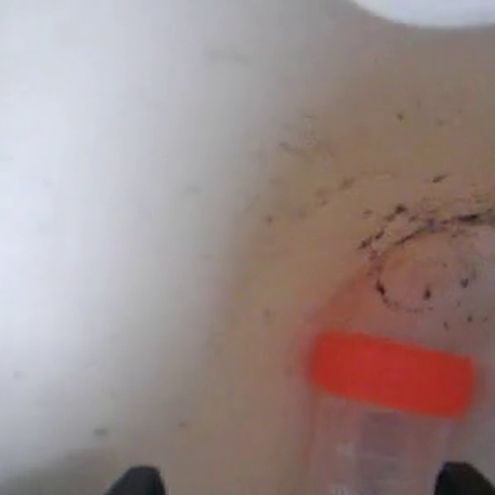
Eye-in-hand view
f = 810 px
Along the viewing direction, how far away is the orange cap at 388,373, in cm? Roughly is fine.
Around 16 centimeters
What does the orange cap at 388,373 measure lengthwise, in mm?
Around 36 millimeters
